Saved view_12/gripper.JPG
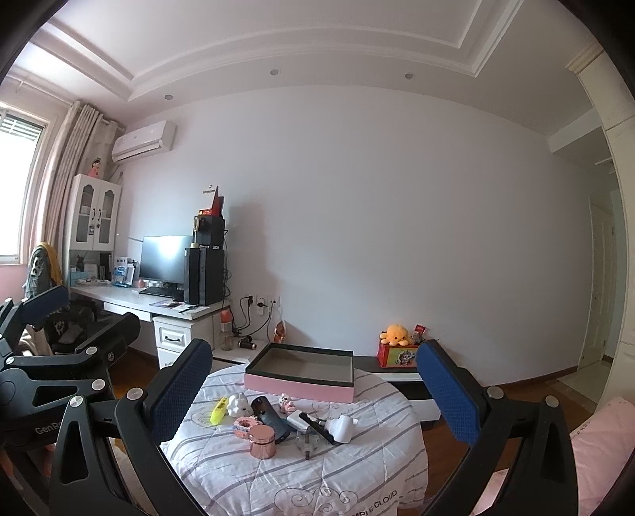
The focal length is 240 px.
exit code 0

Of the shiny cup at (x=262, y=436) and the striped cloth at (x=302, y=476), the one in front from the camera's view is the striped cloth.
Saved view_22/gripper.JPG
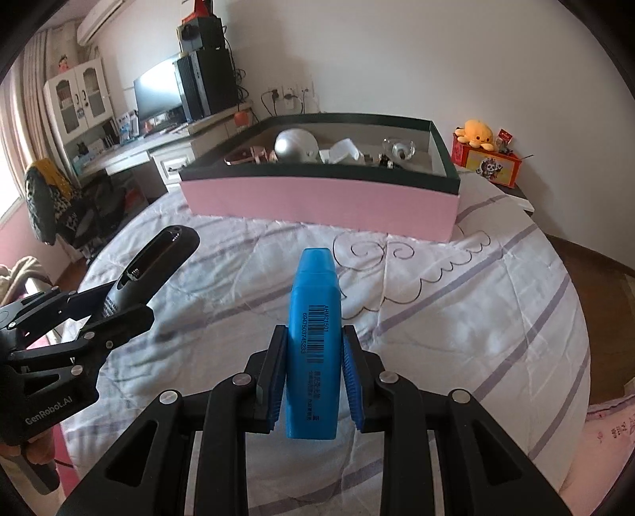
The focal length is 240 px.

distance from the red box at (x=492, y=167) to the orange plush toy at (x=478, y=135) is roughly 0.16 m
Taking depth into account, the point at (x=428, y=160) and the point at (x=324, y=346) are 0.32 m apart.
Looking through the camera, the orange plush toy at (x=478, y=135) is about 0.75 m away.
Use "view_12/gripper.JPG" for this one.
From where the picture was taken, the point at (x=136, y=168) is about 1.86 m away.
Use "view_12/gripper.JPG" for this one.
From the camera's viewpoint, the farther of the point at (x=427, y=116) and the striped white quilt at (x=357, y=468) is the point at (x=427, y=116).
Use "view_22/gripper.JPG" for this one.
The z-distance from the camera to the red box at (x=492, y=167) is 0.81 m.
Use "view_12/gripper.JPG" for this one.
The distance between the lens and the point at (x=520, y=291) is 1.51 m.
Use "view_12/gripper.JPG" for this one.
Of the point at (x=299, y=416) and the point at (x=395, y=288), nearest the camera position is the point at (x=299, y=416).
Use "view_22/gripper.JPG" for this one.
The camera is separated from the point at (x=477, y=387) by 0.10 m.
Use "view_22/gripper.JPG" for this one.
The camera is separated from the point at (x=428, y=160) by 0.30 m.
